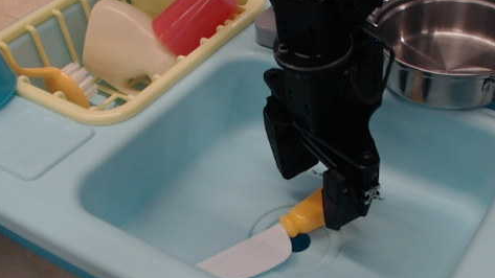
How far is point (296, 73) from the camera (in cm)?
31.0
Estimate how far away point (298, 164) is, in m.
0.409
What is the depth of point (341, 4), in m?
0.284
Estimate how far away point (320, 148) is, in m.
0.357
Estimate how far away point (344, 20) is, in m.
0.293
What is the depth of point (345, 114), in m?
0.343
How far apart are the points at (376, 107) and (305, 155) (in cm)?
7.1
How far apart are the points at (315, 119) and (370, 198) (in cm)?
5.1
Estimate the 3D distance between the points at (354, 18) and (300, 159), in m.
0.126
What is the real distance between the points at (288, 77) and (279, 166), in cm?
8.2
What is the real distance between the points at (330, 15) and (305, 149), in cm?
12.3
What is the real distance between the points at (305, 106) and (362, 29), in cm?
4.9
